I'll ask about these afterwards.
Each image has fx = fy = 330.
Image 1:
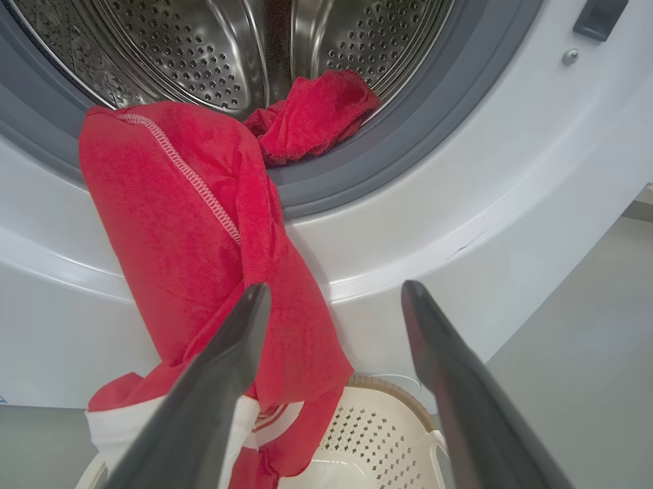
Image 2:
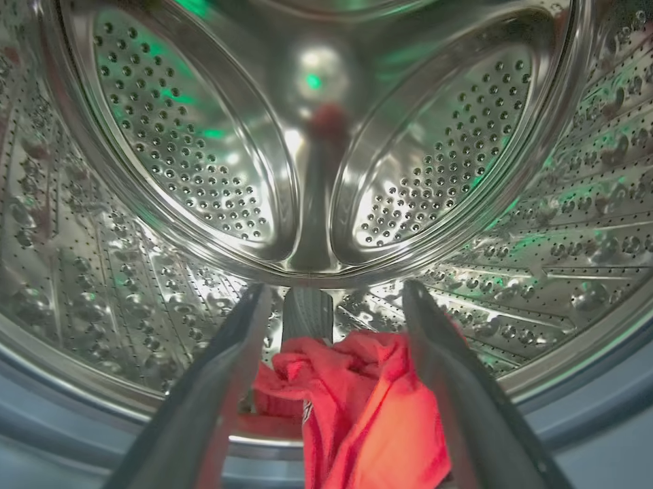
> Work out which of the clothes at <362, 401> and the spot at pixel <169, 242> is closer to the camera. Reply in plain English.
It's the clothes at <362, 401>.
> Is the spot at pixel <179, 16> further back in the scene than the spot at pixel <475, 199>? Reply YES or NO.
NO
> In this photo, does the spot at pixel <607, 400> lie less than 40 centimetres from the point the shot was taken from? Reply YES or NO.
YES
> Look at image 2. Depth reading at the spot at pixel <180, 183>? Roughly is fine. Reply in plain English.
I'd estimate 37 centimetres.
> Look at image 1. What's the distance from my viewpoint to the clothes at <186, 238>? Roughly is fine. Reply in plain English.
20 centimetres from the camera.
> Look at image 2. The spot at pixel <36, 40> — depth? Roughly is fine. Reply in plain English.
The spot at pixel <36, 40> sits about 26 centimetres away.
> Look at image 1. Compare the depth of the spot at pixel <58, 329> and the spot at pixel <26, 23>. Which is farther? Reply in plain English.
It would be the spot at pixel <58, 329>.
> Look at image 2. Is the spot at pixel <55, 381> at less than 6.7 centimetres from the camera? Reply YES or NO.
NO
